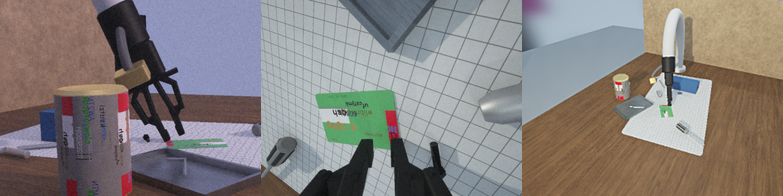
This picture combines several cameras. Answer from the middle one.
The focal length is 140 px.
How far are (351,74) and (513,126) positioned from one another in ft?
0.387

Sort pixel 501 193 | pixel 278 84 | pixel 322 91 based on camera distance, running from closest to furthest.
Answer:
pixel 501 193 → pixel 322 91 → pixel 278 84

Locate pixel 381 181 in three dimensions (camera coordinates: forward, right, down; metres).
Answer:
(0.141, -0.010, 0.084)

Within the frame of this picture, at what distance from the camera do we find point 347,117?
0.133m

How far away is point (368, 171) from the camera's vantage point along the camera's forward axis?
14.4cm

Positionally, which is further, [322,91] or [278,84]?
[278,84]

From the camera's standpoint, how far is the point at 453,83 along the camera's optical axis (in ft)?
0.294

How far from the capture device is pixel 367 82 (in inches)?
4.51

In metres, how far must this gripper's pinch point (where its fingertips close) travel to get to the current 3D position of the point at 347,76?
0.067

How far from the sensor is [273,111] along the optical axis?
7.16 inches

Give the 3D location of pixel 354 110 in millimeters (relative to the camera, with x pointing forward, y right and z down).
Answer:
(127, -34, 12)

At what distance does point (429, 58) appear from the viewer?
0.091 meters

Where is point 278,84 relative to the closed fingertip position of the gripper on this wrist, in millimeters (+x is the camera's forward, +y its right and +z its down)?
(45, -123, -57)

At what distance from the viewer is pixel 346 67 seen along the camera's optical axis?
119 millimetres

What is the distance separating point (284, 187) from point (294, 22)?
261 mm

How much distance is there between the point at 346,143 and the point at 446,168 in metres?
0.096

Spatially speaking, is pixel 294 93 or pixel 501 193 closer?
pixel 501 193

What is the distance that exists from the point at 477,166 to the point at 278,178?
0.974 ft

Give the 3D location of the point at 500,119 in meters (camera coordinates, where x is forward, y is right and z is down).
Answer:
(0.070, 0.054, 0.011)

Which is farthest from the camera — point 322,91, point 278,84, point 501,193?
point 278,84

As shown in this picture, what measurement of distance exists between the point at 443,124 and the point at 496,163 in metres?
0.041

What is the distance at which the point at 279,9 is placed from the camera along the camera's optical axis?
0.424ft

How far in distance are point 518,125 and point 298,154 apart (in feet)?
0.764

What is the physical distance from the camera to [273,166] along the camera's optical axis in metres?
0.185

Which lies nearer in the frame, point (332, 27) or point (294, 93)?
point (332, 27)

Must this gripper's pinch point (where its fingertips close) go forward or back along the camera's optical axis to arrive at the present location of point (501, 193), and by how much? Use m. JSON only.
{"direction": "back", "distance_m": 0.020}
